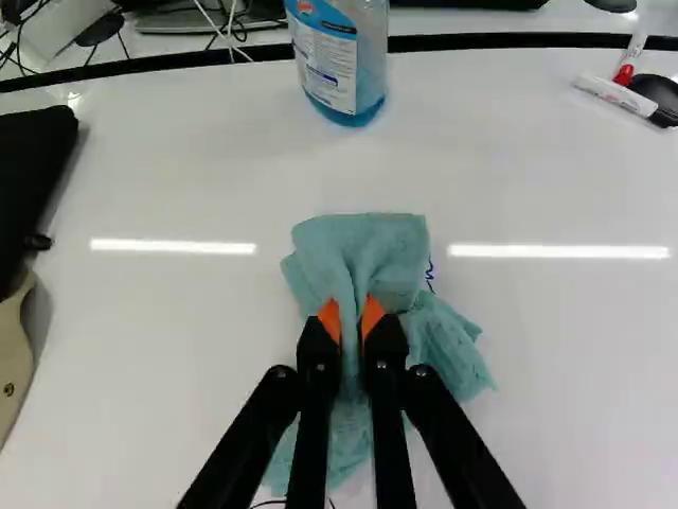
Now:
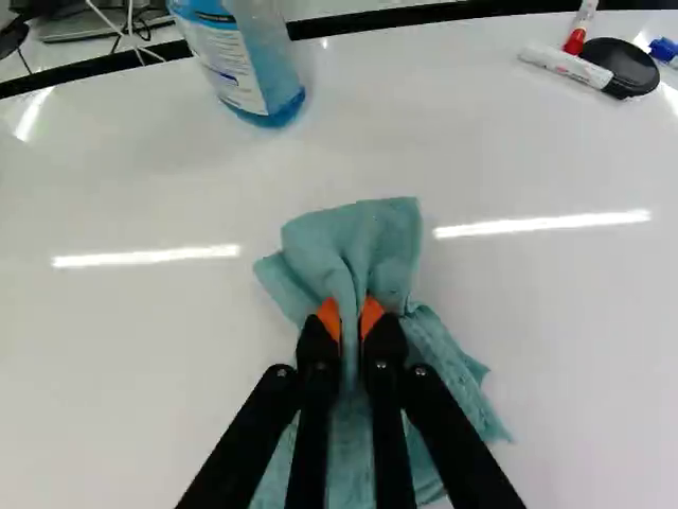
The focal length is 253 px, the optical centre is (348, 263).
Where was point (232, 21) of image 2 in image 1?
[353, 32]
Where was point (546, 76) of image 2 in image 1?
[596, 103]
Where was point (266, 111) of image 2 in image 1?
[354, 111]
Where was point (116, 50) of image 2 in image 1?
[210, 47]
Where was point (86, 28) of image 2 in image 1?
[184, 24]
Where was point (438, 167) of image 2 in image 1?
[500, 171]
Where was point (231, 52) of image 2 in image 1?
[342, 57]
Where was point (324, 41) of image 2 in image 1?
[399, 57]
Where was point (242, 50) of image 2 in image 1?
[352, 56]
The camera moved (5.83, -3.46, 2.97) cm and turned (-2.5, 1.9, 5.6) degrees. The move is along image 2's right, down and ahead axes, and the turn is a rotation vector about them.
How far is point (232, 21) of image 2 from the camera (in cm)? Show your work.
Match in image 1: (353, 32)
Lens distortion: small
With the camera's turn undone = (353, 32) rotated by (2.5, -1.9, -5.6) degrees = (321, 12)
Disparity in x = 321 - 232 = 89 px
Pixels from centre = 321 - 348 = -27 px
Depth = (focal length * move right - pixels from centre * move ahead) / disparity = (253 * 5.83 - (-27) * 2.97) / 89 = (1474.99 - (-80.19)) / 89 = 1555.18 / 89 = 17.5 cm
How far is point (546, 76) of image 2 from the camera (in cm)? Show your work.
Match in image 1: (596, 103)
Lens distortion: too large to triangulate
Depth by eye ~ 26.7 cm
